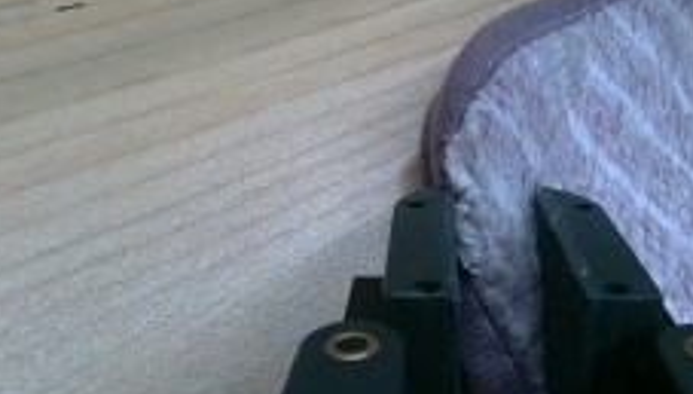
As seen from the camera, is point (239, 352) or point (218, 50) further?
point (218, 50)

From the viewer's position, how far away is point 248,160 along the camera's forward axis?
4.70 inches

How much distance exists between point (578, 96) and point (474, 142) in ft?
0.092

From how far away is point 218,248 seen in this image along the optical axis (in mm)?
110

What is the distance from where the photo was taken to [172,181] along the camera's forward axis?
4.53 inches

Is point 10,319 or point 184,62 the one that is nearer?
point 10,319

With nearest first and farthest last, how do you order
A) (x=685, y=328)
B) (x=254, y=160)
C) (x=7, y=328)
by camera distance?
(x=685, y=328) → (x=7, y=328) → (x=254, y=160)

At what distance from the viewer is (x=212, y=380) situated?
0.099m

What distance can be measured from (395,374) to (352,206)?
0.188ft

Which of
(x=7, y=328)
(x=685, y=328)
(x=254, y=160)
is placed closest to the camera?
(x=685, y=328)

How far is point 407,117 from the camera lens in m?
0.130

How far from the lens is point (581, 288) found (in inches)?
2.82

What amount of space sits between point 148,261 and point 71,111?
3.2 centimetres

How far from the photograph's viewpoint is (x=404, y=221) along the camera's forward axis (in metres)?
0.090

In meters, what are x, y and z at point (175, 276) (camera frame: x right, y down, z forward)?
(-0.026, 0.012, 0.106)

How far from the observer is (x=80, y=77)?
0.123 metres

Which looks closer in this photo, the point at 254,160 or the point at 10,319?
the point at 10,319

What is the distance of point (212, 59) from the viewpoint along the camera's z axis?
130mm

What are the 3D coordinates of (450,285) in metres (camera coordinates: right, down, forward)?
(0.012, 0.010, 0.072)

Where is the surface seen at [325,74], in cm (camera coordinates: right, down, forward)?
(-0.4, -2.4, 13.3)

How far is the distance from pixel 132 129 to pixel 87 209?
17mm

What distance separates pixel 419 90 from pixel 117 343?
2.87 inches

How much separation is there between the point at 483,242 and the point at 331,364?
3.7 cm
